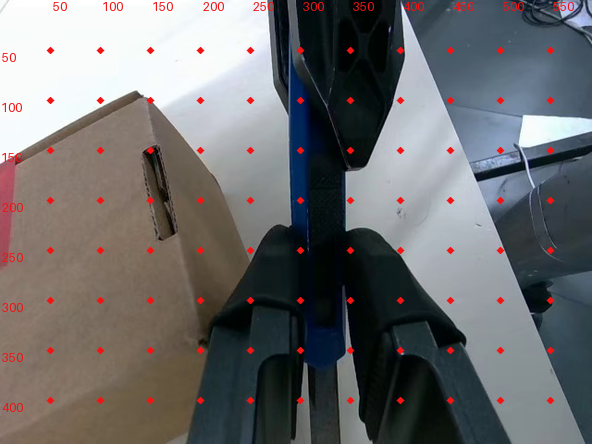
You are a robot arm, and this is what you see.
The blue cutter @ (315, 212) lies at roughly 9.0 centimetres from the camera.
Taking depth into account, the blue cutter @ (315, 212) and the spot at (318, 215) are 0.1 centimetres apart.
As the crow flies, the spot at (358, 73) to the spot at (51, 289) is 10.4 centimetres.
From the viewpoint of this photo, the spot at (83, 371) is 8.9 centimetres away.
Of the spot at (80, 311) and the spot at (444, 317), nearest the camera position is the spot at (444, 317).
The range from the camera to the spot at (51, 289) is 10.6 centimetres.
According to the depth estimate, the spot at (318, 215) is 9.0 centimetres from the camera.
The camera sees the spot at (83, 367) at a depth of 8.9 centimetres.
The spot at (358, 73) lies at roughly 8.3 centimetres from the camera.
